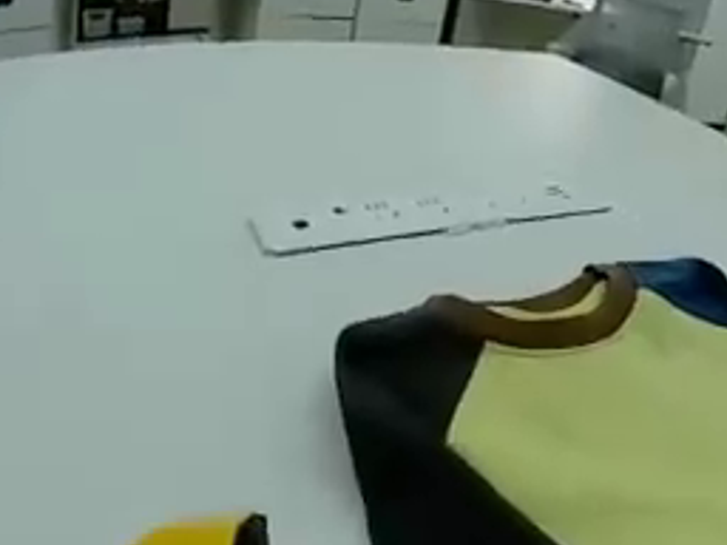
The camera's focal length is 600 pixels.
what depth is the surface at [231, 43] at
A rough figure will do. Answer in a sentence. Answer: The surface at [231, 43] sits 84 cm from the camera.
which of the surface at [424, 1] and the surface at [521, 154] does the camera see from farther away
Answer in a sentence. Answer: Between the surface at [424, 1] and the surface at [521, 154], the more distant from the lens is the surface at [424, 1].
Which sits closer to the camera, the surface at [239, 449] or the surface at [435, 310], in this frame? Answer in a sentence. Answer: The nearer to the camera, of the surface at [239, 449] and the surface at [435, 310], is the surface at [239, 449].
Give the 3D distance separating the surface at [424, 1] and the surface at [435, 310]. A rough figure will do. Answer in a sentence. Answer: Taking depth into account, the surface at [424, 1] and the surface at [435, 310] are 222 cm apart.
